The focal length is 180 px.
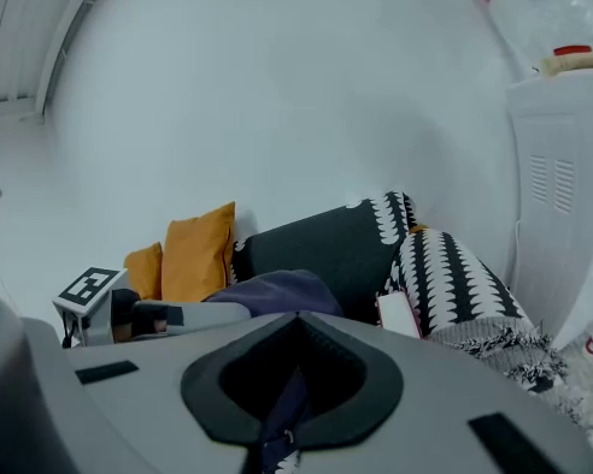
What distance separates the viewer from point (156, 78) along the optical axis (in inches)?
17.74

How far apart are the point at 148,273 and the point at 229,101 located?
0.794 m

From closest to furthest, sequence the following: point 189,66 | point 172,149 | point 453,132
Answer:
point 453,132
point 189,66
point 172,149

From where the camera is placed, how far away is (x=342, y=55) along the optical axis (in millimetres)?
332

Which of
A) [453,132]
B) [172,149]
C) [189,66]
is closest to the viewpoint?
[453,132]

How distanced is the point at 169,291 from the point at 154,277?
259 millimetres

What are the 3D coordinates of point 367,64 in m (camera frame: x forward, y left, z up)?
(0.329, -0.180, 0.436)

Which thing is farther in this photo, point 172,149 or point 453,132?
point 172,149

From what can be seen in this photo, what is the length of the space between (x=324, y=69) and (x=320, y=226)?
0.434 m

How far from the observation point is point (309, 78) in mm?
380

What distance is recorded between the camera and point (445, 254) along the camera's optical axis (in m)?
0.286

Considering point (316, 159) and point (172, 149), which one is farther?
point (172, 149)

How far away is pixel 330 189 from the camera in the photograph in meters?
0.503

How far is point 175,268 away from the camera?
0.555 meters

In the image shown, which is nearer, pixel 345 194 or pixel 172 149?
pixel 345 194

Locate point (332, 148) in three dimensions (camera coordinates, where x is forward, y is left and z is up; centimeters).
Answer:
(45.2, -9.6, 23.8)

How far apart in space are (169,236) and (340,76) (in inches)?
31.63

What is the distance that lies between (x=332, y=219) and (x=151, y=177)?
779mm

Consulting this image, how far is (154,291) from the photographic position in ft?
2.301

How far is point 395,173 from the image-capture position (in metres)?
0.436

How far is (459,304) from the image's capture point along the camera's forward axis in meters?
0.200

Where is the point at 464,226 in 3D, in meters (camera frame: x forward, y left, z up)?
(0.434, -0.510, 0.022)

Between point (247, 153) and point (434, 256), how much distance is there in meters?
0.553
